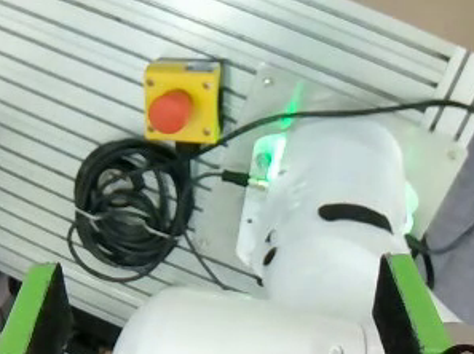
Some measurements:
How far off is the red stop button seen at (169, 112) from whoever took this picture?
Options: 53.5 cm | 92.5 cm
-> 53.5 cm
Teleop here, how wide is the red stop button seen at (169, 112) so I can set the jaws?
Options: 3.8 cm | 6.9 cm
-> 3.8 cm
